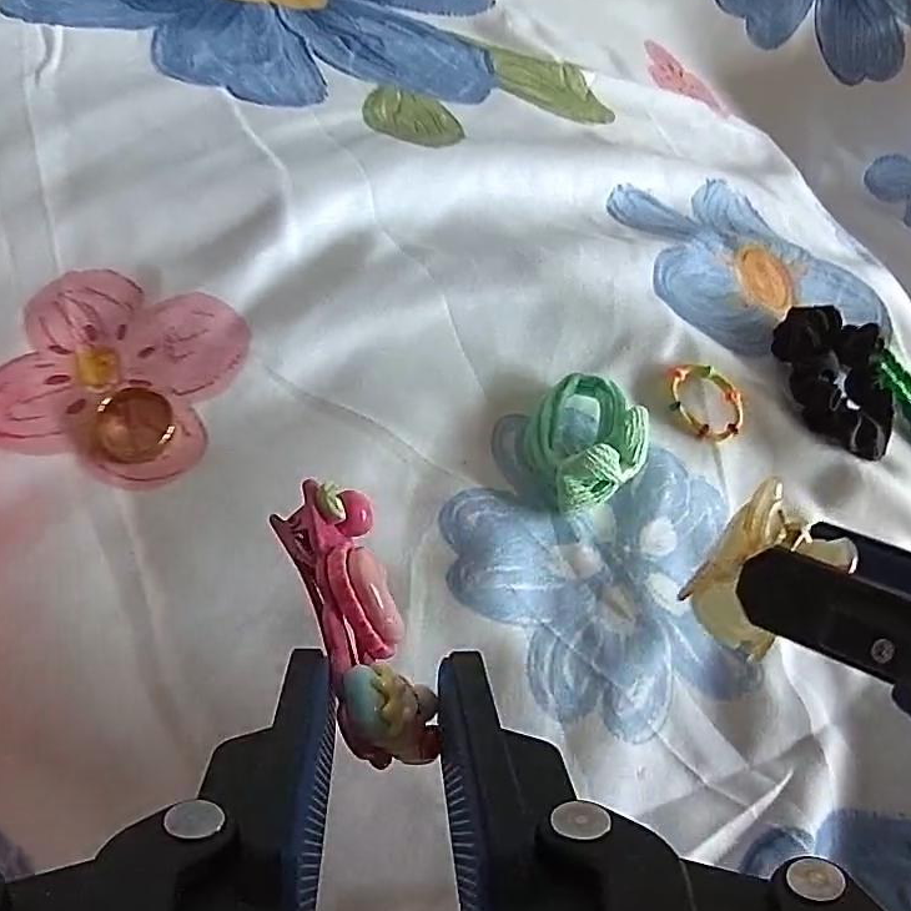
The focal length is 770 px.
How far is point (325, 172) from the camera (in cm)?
27.7
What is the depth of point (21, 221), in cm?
23.2
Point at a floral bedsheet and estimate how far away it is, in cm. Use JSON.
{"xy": [343, 39], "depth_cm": 35.6}
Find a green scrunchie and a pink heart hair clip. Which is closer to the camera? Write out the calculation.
Green scrunchie: at (578, 478), depth ≈ 22.2 cm
Pink heart hair clip: at (384, 715), depth ≈ 11.7 cm
Comparison: 11.7 < 22.2
Closer to the camera: pink heart hair clip
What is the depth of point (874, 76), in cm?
51.7
